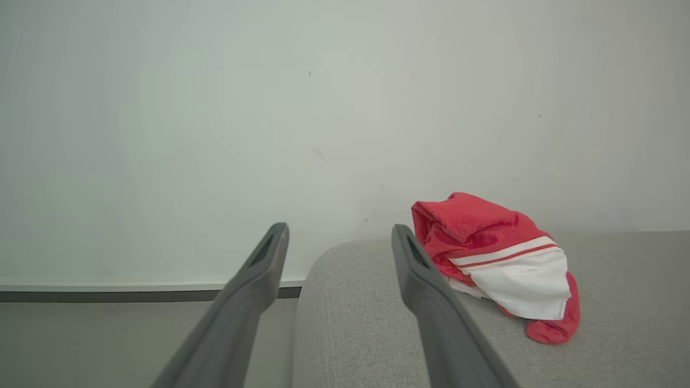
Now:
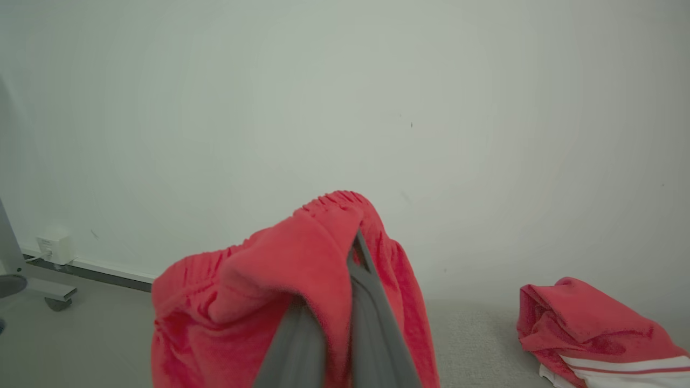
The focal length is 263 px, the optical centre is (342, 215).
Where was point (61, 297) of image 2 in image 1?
out of view
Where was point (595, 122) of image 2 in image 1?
[476, 60]
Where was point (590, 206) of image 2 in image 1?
[482, 140]
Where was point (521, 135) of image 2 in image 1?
[413, 78]
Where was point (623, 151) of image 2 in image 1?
[503, 86]
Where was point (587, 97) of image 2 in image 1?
[466, 36]
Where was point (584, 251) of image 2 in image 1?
[483, 183]
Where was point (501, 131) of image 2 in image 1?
[394, 76]
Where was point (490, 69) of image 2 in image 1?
[375, 12]
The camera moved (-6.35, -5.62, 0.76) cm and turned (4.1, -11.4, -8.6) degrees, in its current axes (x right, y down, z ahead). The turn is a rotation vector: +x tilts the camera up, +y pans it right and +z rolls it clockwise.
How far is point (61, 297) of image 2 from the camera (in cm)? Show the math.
Match in image 1: out of view, so can't triangulate
Depth ≈ 68.1 cm
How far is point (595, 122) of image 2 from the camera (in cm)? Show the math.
Match in image 1: (476, 60)
Lens distortion: too large to triangulate
Depth ≈ 48.2 cm
